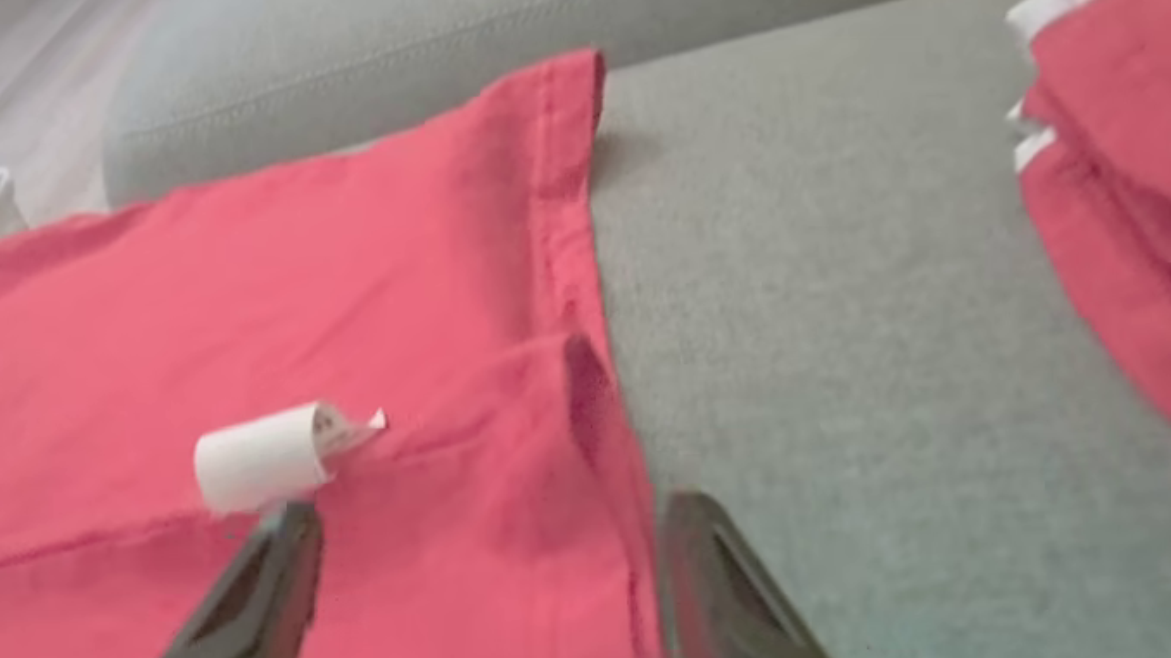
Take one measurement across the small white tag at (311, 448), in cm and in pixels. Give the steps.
Real span ≈ 3.7 cm
Edge pixels: (198, 482), (384, 428)
Apparent span = √((384 − 198)² + (482 − 428)²) = 194 px
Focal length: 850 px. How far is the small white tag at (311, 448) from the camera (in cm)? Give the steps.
Depth = focal length × real span / apparent span = 850 × 3.7 / 194 = 16.2 cm
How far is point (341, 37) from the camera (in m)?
0.506
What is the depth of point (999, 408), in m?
0.157
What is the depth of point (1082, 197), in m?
0.180
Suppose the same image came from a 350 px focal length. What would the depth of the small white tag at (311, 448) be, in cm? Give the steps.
Depth = focal length × real span / apparent span = 350 × 3.7 / 194 = 6.7 cm
